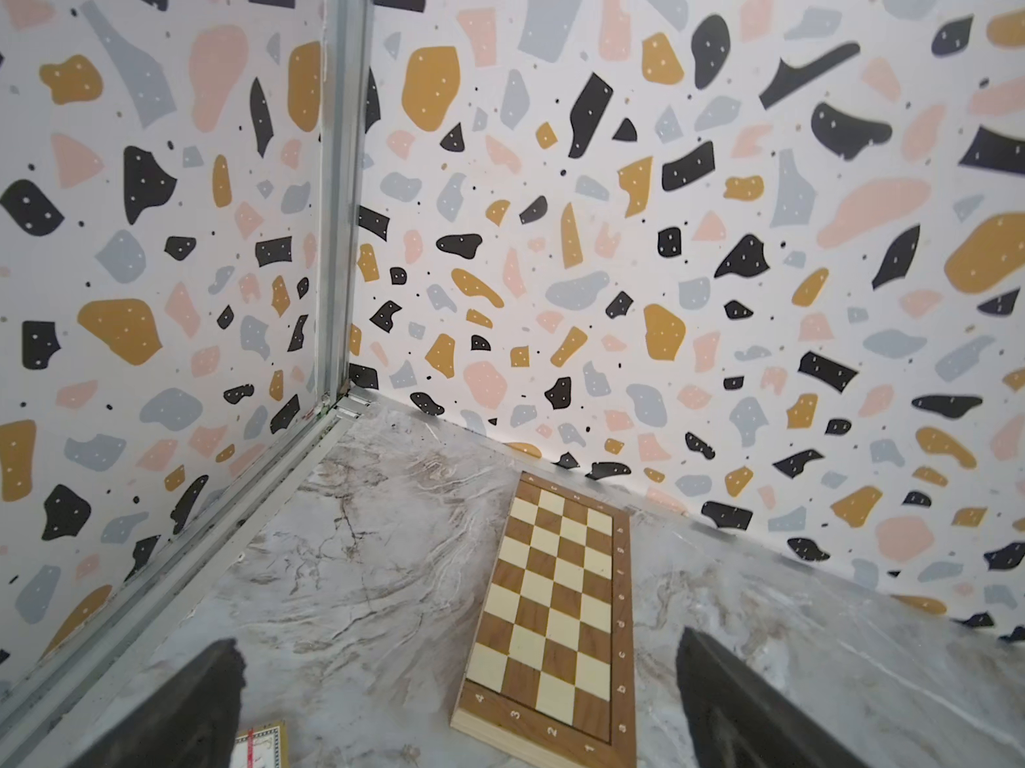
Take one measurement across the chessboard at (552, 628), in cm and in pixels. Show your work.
True size ~ 12.1 cm
Endpoints: (482, 609), (633, 650)
Size in pixels = sqrt((633 - 482)**2 + (650 - 609)**2) = 156 px
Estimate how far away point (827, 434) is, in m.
0.45
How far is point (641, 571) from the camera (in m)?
0.44
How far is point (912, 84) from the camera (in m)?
0.32
